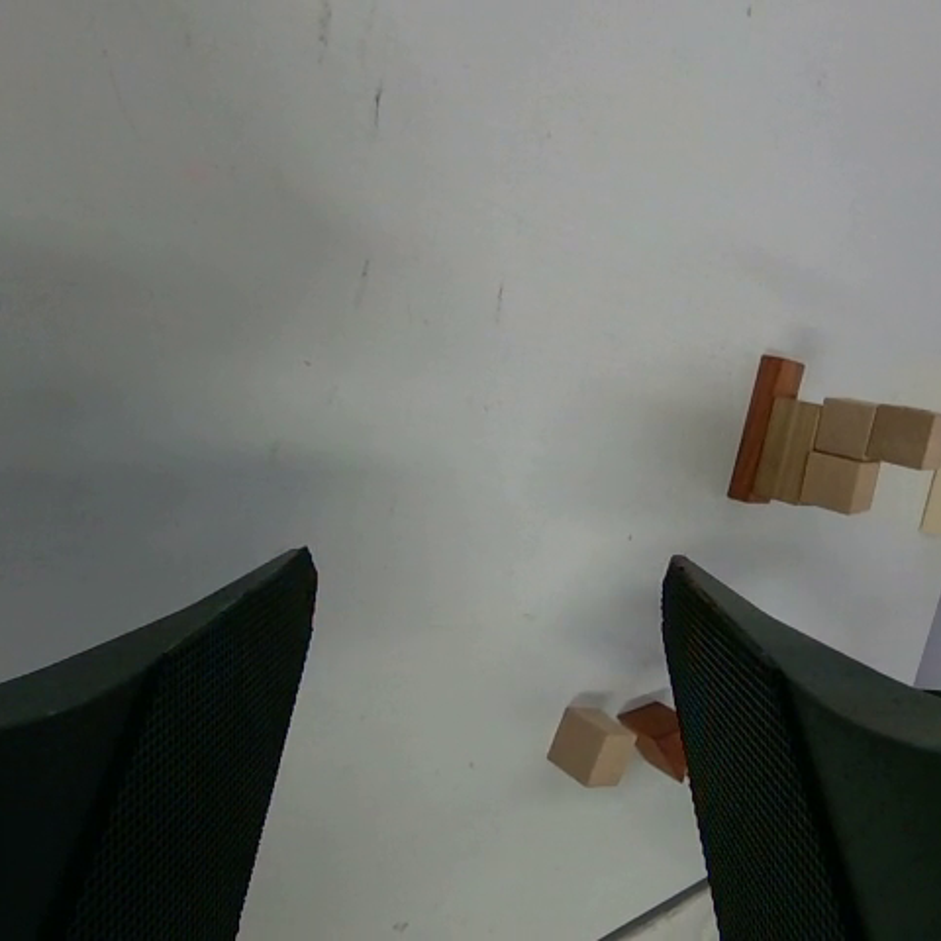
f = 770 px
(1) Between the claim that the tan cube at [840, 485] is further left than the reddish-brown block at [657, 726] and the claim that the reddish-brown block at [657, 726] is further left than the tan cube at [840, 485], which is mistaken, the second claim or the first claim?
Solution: the first claim
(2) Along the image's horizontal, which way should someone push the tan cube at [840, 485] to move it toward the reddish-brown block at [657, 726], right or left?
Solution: left
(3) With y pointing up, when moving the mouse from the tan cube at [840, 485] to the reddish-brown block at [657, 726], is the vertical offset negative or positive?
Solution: negative
